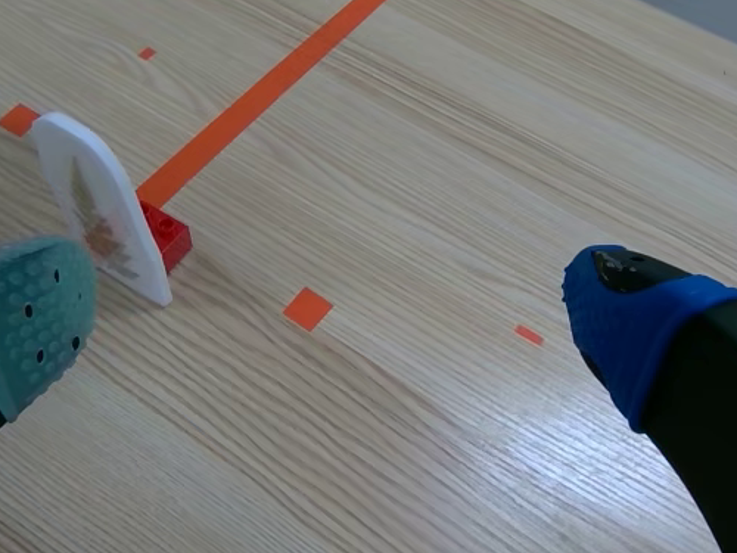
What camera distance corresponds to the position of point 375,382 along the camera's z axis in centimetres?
29.6

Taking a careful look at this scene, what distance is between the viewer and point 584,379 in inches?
12.16

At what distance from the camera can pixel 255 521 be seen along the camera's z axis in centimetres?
26.1

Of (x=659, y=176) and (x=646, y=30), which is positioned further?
(x=646, y=30)

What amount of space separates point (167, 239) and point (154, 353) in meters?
0.058

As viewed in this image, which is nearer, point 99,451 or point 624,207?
point 99,451

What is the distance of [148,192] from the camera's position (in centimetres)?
33.2

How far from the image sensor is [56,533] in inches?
9.88

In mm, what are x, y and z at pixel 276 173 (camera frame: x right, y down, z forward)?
(-56, -63, 348)

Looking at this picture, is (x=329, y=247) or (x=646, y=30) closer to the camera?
(x=329, y=247)

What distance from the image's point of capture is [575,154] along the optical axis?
38.1 centimetres

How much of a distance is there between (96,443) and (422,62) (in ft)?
1.027

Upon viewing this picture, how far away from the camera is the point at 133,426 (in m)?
0.274

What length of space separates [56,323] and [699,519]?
30.2 centimetres

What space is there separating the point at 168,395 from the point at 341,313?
3.72 inches

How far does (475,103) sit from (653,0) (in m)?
1.031

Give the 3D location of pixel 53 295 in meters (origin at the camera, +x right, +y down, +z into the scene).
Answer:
(-0.055, 0.003, 0.101)

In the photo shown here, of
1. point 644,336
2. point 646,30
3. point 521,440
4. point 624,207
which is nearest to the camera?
point 644,336

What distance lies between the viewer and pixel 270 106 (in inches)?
14.62

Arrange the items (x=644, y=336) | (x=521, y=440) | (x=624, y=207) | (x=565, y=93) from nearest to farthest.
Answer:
1. (x=644, y=336)
2. (x=521, y=440)
3. (x=624, y=207)
4. (x=565, y=93)

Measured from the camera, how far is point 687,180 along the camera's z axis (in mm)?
382

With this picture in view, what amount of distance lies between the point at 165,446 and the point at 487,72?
0.319m

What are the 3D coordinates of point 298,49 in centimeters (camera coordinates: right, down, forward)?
(-4.9, -16.0, 39.9)
